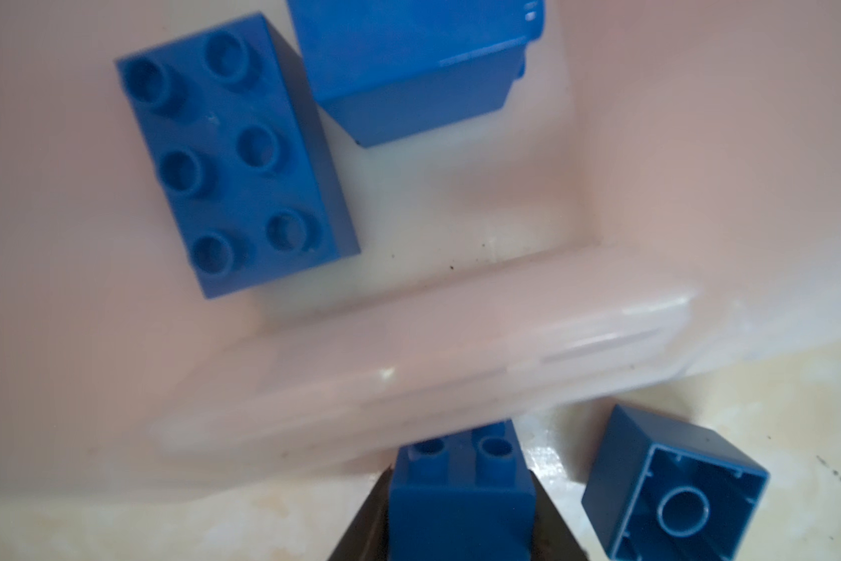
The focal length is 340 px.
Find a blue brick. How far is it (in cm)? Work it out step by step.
Location: (463, 487)
Endpoints: (388, 510), (534, 510)
Size in pixels = 534 - 388 = 146 px
True size ≈ 3.0 cm
Distance from the camera = focal length · true size / size in pixels = 340 · 3.0 / 146 = 7.0 cm
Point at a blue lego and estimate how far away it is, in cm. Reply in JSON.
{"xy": [217, 90], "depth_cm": 6.6}
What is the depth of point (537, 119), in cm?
8.6
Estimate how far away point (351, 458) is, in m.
0.100
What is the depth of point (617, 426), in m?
0.093
